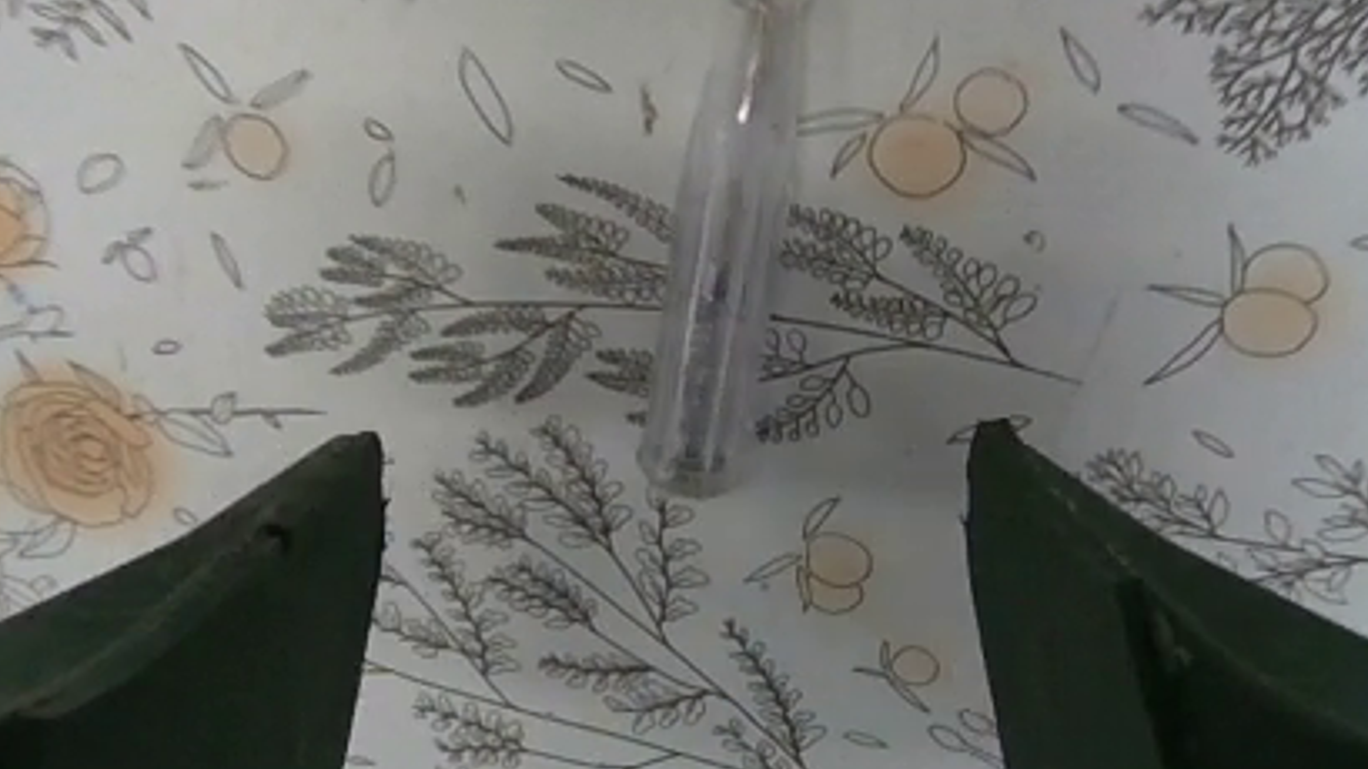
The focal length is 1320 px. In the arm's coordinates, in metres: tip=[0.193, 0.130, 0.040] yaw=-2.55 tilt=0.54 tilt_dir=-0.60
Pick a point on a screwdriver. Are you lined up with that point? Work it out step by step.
Screwdriver: pixel (730, 208)
Where the gripper would land: (729, 359)
Offset right in the image ≈ 0.000 m
Offset up in the image ≈ 0.022 m
Image right, in the arm's axes = (cos(yaw), sin(yaw)) = (cos(-2.55), sin(-2.55)) = (-0.830, -0.558)
Image up, in the arm's axes = (-sin(yaw), cos(yaw)) = (0.558, -0.830)
Move = offset right × image right + offset up × image up = 0.000 × (-0.830, -0.558) + 0.022 × (0.558, -0.830) = (0.012, -0.018) m
New position = tip + move = (0.193, 0.130) + (0.012, -0.018) = (0.205, 0.112) m
Distance to move = √(0.012² + (-0.018)²) = 0.022 m
Lined up (within 0.02 m)? 0.022 ≥ 0.02, so no
